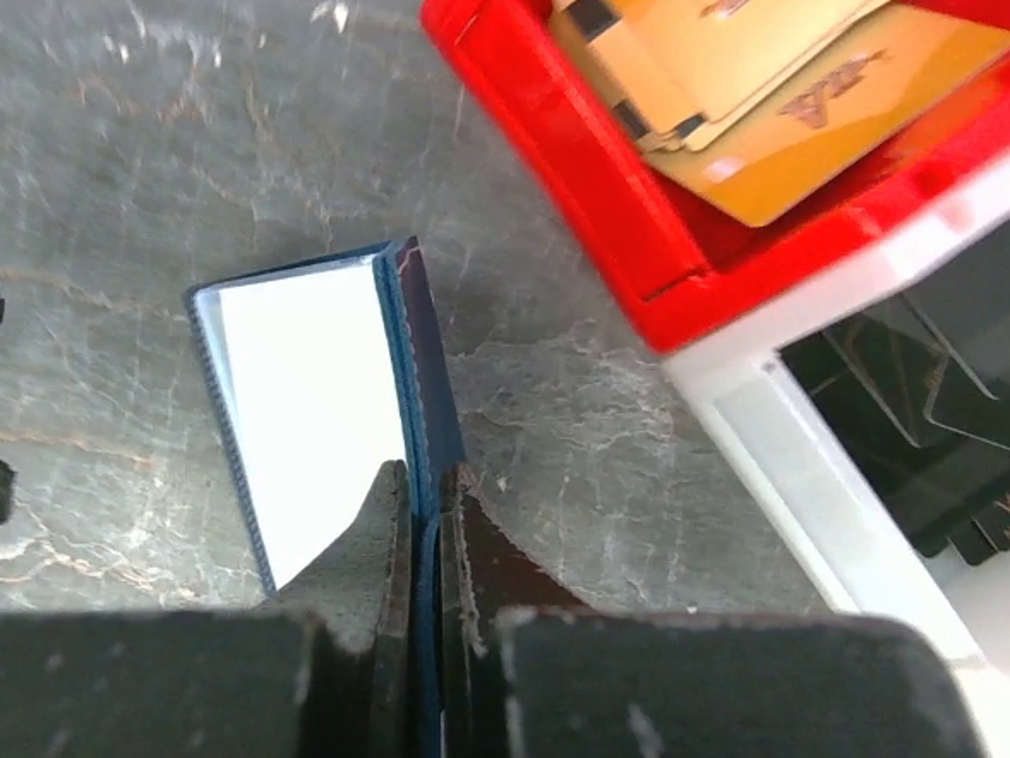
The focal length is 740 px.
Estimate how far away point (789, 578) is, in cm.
23.3
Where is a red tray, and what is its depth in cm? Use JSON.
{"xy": [690, 266], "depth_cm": 19.1}
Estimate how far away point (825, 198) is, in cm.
19.0
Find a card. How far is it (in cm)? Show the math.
Pixel: (913, 52)
Opposite edges: (698, 194), (974, 24)
Size in pixels = sqrt((974 - 698)^2 + (194 - 24)^2) = 324 px
True size: about 8.6 cm
Distance from the camera = focal length * true size / size in pixels = 740 * 8.6 / 324 = 19.6 cm
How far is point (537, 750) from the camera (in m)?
0.031
